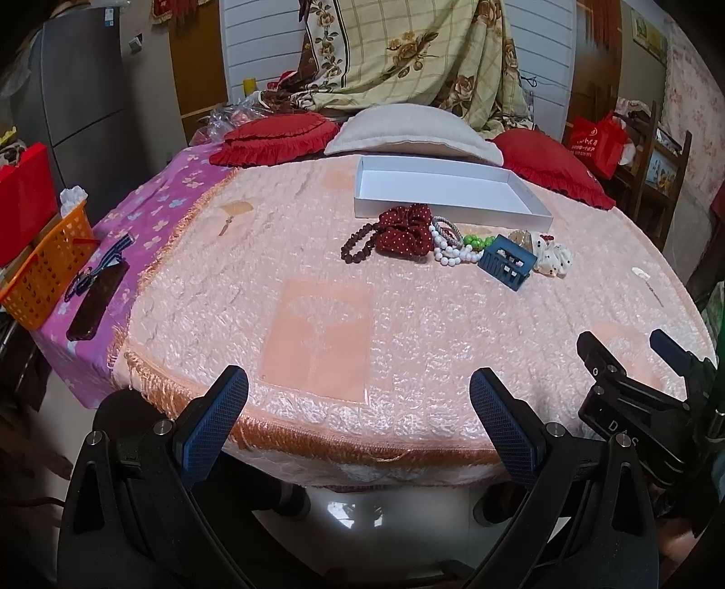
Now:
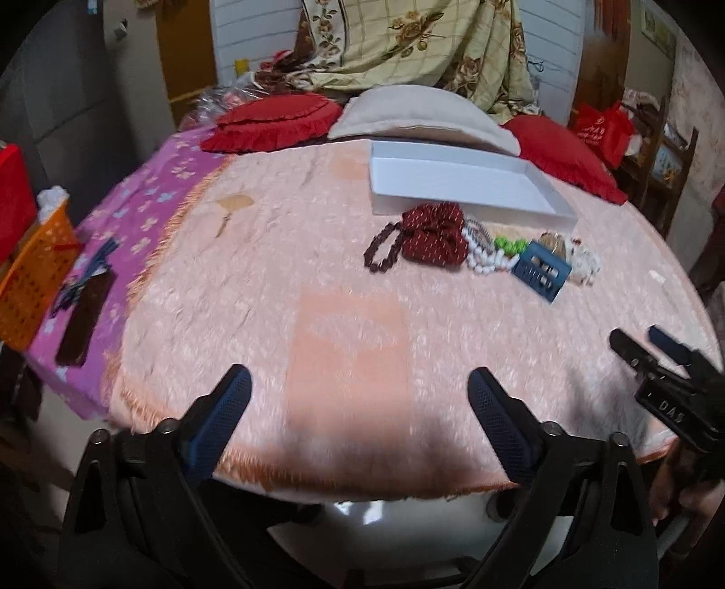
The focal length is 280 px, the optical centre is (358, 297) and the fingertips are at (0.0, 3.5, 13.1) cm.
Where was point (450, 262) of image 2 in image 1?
[417, 254]
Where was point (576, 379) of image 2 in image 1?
[538, 358]
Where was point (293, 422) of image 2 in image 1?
[265, 377]
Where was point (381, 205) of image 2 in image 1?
[362, 210]
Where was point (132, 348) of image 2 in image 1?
[139, 321]
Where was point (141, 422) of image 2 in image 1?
[139, 378]
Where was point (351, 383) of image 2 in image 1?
[318, 349]
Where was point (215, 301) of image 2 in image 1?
[213, 285]
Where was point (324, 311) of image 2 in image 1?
[302, 293]
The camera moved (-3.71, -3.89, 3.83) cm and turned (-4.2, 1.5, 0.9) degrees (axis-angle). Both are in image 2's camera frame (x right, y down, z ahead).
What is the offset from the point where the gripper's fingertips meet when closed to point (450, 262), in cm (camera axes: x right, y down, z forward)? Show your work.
In image 1: (417, 254)
Lens distortion: too large to triangulate
Estimated depth ≈ 27.9 cm
Right of the camera ≈ 9.6 cm
Down from the camera ≈ -3.6 cm
Offset = (right, down, depth) - fingertips = (9.6, -3.6, 27.9) - (0.0, 3.5, 13.1) = (9.6, -7.1, 14.8) cm
Between the fingers? no
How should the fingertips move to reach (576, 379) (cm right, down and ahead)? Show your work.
In image 1: (538, 358)
Lens distortion: too large to triangulate
Estimated depth ≈ 20.2 cm
Right of the camera ≈ 21.1 cm
Down from the camera ≈ 8.0 cm
Offset = (right, down, depth) - fingertips = (21.1, 8.0, 20.2) - (0.0, 3.5, 13.1) = (21.1, 4.5, 7.1) cm
Between the fingers? no
